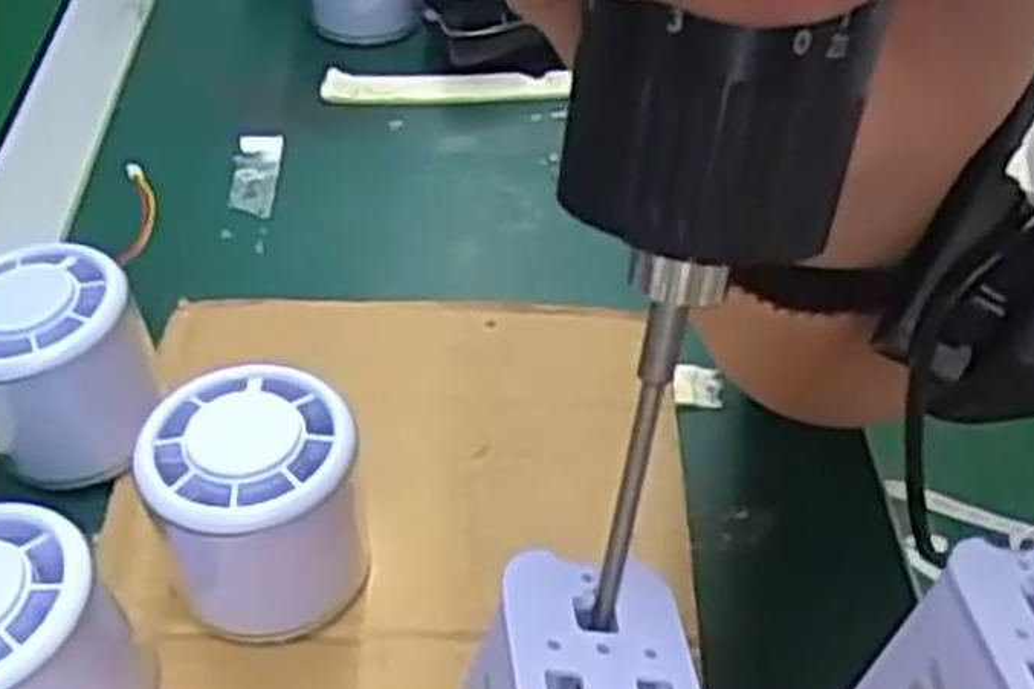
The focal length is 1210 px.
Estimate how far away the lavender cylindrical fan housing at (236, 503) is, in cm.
33.7
